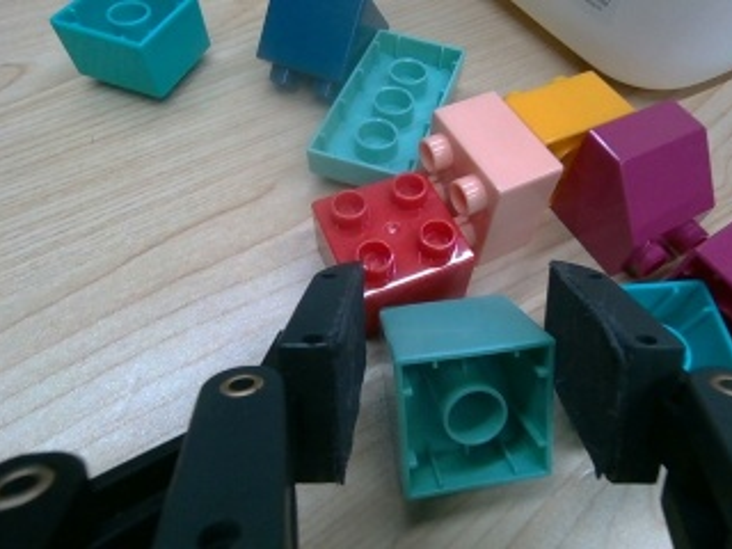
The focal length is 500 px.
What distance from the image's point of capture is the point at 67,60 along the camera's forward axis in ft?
0.606

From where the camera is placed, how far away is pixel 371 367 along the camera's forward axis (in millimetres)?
124

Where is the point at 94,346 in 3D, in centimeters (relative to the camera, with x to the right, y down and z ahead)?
(-6.6, 1.8, 12.7)

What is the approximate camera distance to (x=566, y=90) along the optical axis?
5.19 inches

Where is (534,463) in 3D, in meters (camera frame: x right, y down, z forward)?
(0.029, 0.033, 0.084)

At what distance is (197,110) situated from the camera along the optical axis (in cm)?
17.2

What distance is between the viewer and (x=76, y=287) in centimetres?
13.6

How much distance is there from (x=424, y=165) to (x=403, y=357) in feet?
0.228

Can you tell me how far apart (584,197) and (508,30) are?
10.2 cm

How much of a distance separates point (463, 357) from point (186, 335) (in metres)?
0.075

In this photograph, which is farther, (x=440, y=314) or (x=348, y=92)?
(x=348, y=92)

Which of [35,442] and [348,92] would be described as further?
[348,92]

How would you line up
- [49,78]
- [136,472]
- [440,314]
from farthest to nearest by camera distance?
[49,78] → [440,314] → [136,472]

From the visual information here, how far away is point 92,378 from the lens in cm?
12.3

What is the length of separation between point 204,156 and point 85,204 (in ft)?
0.119

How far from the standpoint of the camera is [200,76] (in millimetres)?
181

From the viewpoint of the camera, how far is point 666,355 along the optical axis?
0.065 metres
